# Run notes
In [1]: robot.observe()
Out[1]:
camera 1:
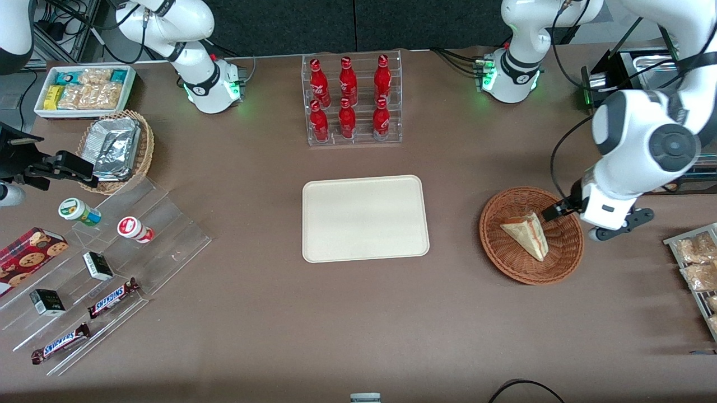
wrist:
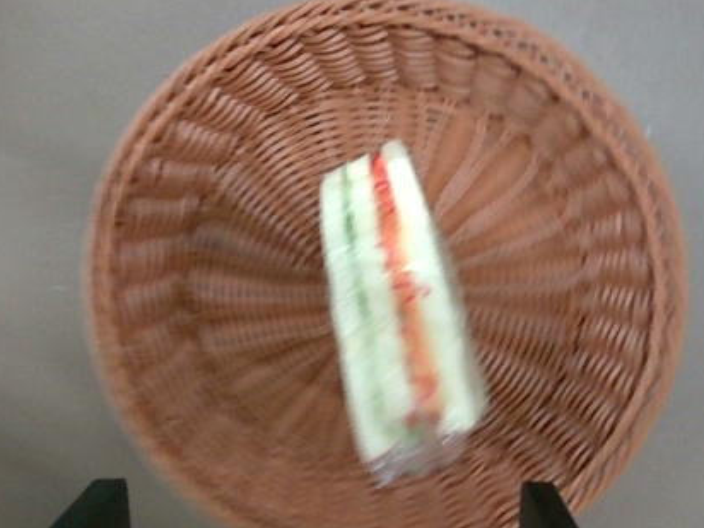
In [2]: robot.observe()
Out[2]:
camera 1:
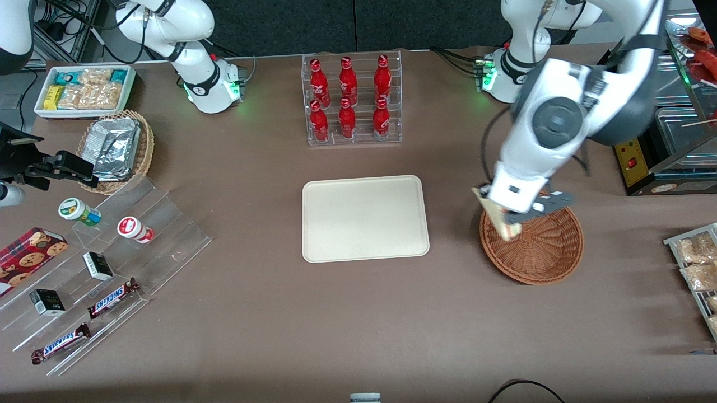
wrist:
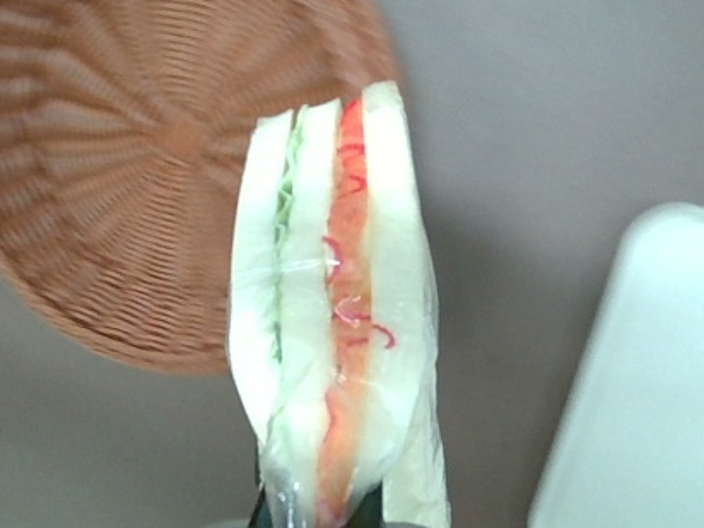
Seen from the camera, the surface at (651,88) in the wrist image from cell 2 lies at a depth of 39 cm.
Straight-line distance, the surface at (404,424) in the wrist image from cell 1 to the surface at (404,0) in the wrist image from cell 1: 18 cm.
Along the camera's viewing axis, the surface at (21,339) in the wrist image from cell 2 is 51 cm out.
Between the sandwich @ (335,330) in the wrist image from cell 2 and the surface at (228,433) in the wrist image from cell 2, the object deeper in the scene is the surface at (228,433) in the wrist image from cell 2.
